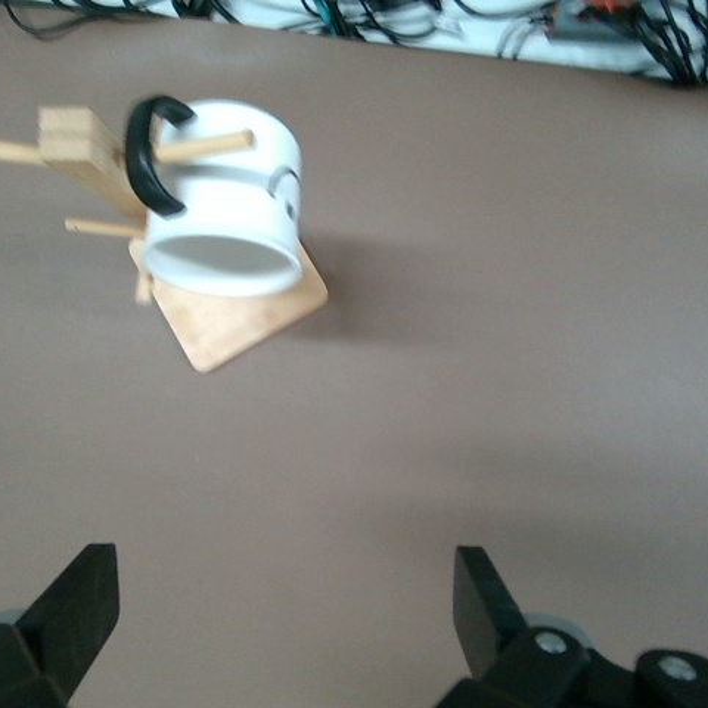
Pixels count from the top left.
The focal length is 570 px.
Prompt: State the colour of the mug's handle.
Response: Black

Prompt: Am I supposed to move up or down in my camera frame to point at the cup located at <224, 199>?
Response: Up, as the camera sees it.

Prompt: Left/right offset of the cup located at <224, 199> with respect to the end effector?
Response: Estimate: 42 millimetres to the left.

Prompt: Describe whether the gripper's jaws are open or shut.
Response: Open

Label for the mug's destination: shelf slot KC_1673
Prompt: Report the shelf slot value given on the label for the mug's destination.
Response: The mug should go to shelf slot KC_1673.

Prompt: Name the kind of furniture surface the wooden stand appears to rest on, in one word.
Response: Table

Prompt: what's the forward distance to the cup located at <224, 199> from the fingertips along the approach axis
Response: Close to 153 millimetres.

